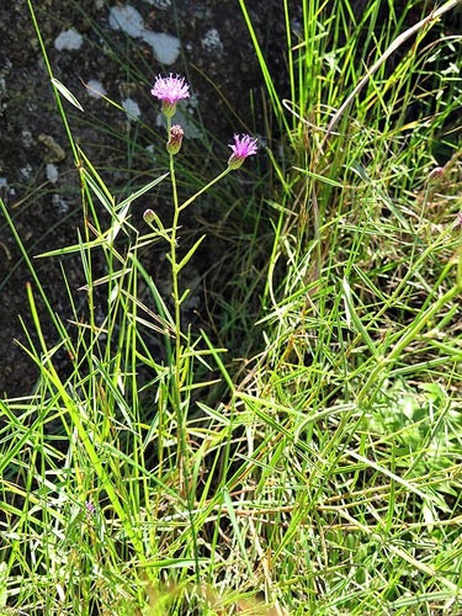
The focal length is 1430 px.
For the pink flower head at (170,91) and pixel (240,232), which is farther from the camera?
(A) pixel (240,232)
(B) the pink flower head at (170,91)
A
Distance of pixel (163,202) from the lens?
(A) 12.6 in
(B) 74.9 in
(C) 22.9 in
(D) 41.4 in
D
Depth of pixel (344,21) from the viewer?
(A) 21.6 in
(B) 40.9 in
B
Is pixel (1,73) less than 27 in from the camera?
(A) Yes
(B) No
B
